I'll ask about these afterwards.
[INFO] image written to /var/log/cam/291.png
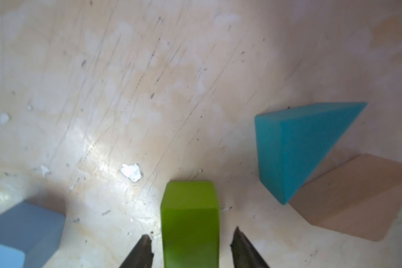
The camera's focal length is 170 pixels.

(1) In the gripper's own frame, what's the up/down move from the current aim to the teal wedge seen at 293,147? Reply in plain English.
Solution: In the wrist camera image, the vertical offset of the teal wedge seen at 293,147 from the gripper's pointing line is 2.0 inches up.
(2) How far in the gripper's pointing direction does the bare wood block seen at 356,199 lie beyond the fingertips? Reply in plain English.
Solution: Measured along the approach axis, the fingertips are short of the bare wood block seen at 356,199 by 0.3 inches.
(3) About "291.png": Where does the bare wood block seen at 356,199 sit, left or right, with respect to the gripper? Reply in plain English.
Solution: To bring the tool in line with the bare wood block seen at 356,199, nudge it right.
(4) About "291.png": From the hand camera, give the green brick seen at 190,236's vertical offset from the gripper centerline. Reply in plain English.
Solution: To line the gripper up with the green brick seen at 190,236 in its own frame, it must move 0.4 inches up.
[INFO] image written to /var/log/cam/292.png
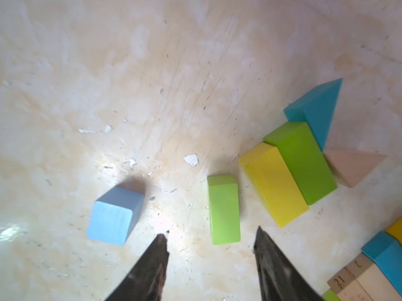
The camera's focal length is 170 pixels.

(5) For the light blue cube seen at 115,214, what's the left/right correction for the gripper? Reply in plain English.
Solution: The lateral move that lines the hand up with the light blue cube seen at 115,214 is 3.0 inches left.
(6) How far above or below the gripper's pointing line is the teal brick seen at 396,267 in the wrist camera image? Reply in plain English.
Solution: The up/down move of the end effector in its own frame that lines it up with the teal brick seen at 396,267 is 3.7 inches down.
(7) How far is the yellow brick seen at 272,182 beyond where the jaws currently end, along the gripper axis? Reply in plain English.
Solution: The gripper's remaining advance to be level with the yellow brick seen at 272,182 is 2.0 inches.
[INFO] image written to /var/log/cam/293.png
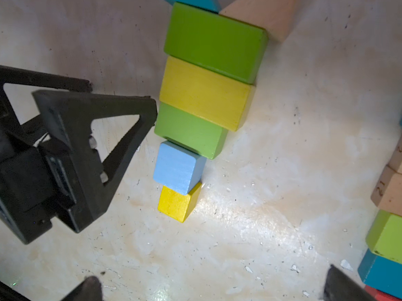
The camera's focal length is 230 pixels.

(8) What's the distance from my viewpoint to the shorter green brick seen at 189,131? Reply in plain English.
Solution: The camera sees the shorter green brick seen at 189,131 at a depth of 6.6 inches.
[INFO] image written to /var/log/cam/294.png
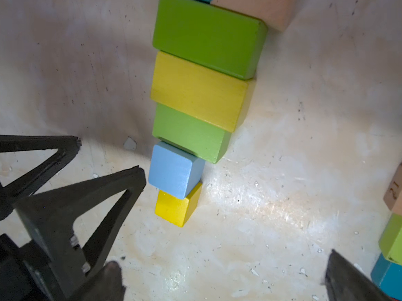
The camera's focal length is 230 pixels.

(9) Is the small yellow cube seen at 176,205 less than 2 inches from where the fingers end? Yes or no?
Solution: No
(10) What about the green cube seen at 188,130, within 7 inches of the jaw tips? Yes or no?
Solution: Yes
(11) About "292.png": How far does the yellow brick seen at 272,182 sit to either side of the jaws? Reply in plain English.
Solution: Measured left/right from the fingertips, the yellow brick seen at 272,182 sits 1.9 inches right.
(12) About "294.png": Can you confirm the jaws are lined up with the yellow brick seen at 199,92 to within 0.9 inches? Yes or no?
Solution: No
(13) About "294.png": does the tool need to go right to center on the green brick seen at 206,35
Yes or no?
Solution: No
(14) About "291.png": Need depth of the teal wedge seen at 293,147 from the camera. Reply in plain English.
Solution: The z-distance from the camera to the teal wedge seen at 293,147 is 3.2 inches.
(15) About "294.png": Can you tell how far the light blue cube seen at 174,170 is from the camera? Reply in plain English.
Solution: The z-distance from the camera to the light blue cube seen at 174,170 is 6.3 inches.
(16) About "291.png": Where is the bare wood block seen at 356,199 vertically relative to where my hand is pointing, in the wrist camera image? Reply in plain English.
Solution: In the wrist view, the vertical jog that puts the tool tip in line with the bare wood block seen at 356,199 is 0.9 inches up.
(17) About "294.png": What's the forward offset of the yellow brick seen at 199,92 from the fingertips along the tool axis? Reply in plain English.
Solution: The approach depth from the fingertips to the yellow brick seen at 199,92 is about 3.0 inches.
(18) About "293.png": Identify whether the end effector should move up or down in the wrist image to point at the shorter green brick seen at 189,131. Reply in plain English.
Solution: Going by the hand-eye camera, the hand must shift toward the shorter green brick seen at 189,131 up.
